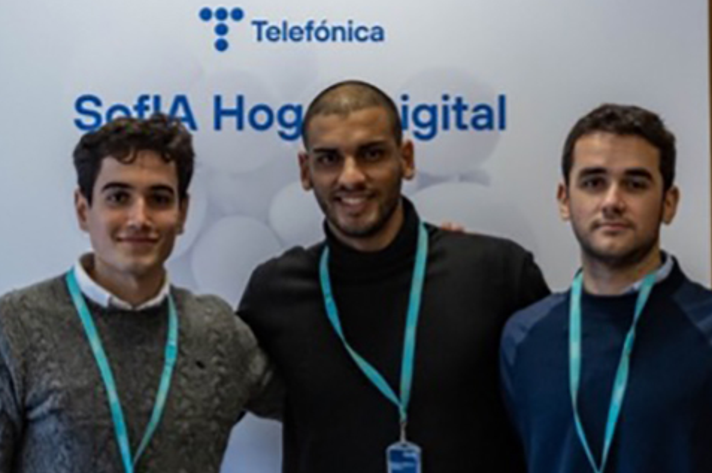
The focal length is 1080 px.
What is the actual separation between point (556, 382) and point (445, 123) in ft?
3.07

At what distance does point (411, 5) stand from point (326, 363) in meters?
1.04

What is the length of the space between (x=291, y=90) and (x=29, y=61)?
2.27 feet

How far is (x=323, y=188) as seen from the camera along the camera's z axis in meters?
2.33

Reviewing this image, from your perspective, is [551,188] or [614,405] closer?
[614,405]

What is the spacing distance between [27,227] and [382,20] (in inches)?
42.4

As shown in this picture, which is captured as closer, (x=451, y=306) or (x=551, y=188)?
(x=451, y=306)

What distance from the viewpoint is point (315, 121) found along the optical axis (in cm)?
235

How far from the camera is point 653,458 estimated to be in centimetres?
207

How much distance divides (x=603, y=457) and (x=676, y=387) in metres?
0.19

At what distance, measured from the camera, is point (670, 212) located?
225cm

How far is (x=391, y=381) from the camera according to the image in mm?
2312

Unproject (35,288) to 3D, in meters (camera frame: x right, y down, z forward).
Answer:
(-0.65, 0.11, 2.17)

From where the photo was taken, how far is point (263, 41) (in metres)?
2.84

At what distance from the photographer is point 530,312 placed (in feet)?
7.49

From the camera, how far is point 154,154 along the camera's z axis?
2.17 metres

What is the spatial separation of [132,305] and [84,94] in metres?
0.85

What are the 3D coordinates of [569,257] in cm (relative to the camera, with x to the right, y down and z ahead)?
(56, 6, 289)

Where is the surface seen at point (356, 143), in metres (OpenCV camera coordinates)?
(0.00, -0.20, 2.30)

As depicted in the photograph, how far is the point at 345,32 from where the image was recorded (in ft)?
9.34
